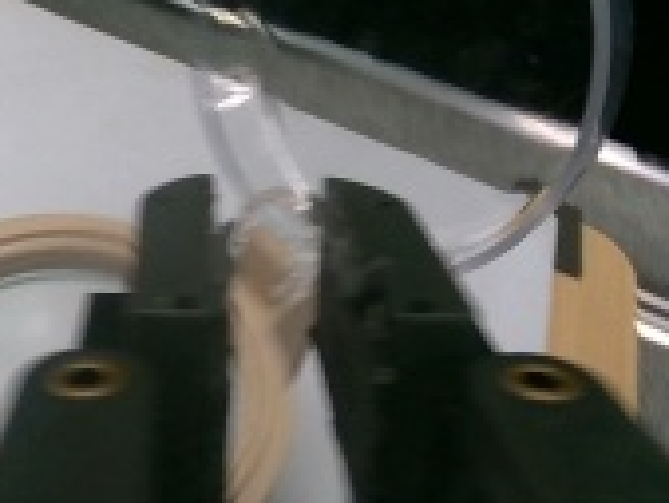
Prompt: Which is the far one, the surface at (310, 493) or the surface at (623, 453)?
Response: the surface at (310, 493)

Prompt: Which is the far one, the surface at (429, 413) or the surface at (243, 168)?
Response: the surface at (243, 168)

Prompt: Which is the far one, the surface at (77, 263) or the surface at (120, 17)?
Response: the surface at (120, 17)

